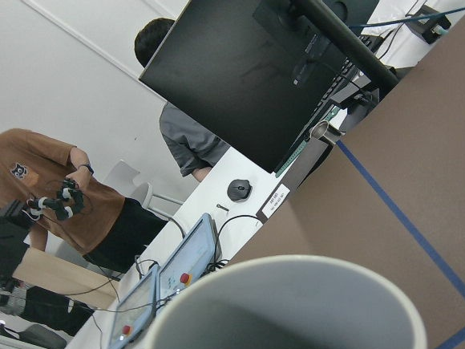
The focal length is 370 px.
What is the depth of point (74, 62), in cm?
228.7
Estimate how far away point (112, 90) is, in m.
2.419
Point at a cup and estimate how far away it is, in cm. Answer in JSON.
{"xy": [281, 320], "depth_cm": 16.3}
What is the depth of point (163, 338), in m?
0.130
